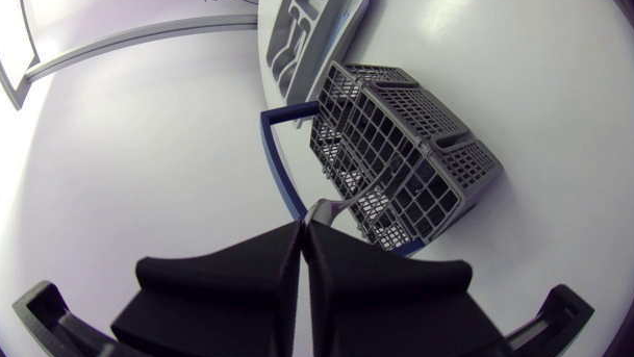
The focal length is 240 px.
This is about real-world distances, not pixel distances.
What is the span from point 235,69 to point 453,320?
3.788 feet

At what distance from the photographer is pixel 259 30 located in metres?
0.79

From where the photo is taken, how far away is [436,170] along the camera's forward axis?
0.18 meters

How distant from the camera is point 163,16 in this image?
2.993 ft

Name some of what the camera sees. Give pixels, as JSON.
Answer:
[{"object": "thin pale handle", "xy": [326, 208]}]

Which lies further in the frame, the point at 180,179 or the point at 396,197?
the point at 180,179

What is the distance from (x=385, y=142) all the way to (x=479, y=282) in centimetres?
25.3

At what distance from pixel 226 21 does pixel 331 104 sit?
0.81 m

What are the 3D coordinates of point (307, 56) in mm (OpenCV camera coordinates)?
(-18, -260, 457)

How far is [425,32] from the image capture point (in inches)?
9.79

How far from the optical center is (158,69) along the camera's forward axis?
2.725 ft

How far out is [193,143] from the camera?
756 mm

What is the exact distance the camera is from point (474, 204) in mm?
253

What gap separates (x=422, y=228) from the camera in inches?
7.74

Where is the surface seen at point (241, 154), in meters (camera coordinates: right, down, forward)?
(-0.270, -0.084, 0.805)

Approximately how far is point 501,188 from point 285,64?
0.59m

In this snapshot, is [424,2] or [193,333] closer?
[193,333]

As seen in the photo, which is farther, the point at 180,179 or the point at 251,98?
the point at 251,98
